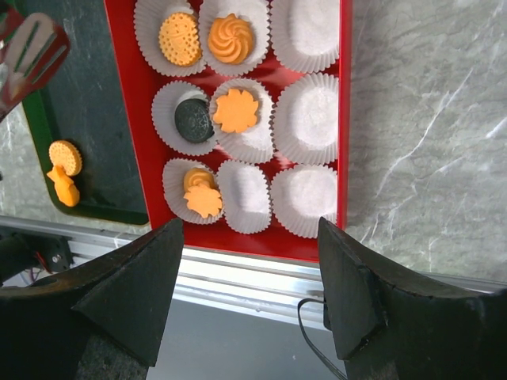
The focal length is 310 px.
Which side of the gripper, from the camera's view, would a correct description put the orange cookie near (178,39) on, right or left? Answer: left
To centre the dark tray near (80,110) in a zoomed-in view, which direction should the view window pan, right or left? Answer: left
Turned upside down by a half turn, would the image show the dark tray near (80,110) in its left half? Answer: no
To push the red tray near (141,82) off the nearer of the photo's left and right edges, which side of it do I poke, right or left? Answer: right
